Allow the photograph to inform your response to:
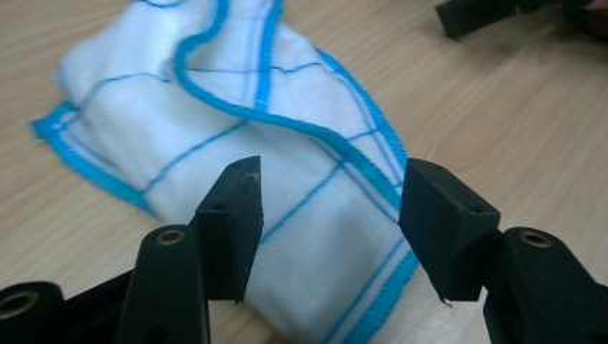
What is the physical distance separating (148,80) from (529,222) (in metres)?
0.18

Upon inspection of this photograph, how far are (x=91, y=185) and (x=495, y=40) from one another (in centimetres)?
25.3

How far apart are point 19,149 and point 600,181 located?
0.28 m

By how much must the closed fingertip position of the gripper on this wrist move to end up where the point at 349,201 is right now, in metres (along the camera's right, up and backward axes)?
(0.010, -0.007, -0.026)

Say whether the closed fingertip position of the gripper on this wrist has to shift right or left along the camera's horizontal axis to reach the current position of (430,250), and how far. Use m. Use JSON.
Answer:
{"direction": "right", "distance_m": 0.023}

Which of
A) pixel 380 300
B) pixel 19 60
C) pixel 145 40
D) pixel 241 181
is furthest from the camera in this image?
pixel 19 60

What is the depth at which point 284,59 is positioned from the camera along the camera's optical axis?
0.17m

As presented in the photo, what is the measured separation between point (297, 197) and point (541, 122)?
0.480 feet

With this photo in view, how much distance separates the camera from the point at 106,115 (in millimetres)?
124

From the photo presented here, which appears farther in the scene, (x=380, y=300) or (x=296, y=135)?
(x=296, y=135)

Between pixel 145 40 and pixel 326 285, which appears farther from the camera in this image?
pixel 145 40

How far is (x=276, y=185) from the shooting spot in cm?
13.7

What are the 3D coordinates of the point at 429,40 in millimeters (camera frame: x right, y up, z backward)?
(83, 86, -203)

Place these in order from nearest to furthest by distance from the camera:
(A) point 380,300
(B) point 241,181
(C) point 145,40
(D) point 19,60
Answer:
1. (B) point 241,181
2. (A) point 380,300
3. (C) point 145,40
4. (D) point 19,60

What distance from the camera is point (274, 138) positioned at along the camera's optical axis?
0.457ft

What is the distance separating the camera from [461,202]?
0.238 ft

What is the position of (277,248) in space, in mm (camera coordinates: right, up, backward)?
(-10, -31, -125)

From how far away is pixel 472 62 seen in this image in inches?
7.66

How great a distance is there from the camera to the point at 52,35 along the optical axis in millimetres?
183

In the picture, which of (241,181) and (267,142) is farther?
(267,142)

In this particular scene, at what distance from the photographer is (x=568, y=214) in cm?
14.5

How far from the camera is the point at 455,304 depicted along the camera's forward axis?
0.12m

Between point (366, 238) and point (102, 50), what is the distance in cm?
14.2

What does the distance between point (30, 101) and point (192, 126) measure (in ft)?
0.33

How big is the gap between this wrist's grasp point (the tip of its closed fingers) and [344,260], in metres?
0.03

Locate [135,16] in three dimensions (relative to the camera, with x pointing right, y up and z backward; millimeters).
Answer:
(-80, 74, -147)

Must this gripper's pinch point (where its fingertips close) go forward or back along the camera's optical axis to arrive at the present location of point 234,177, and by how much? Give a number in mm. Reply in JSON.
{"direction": "back", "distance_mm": 26}
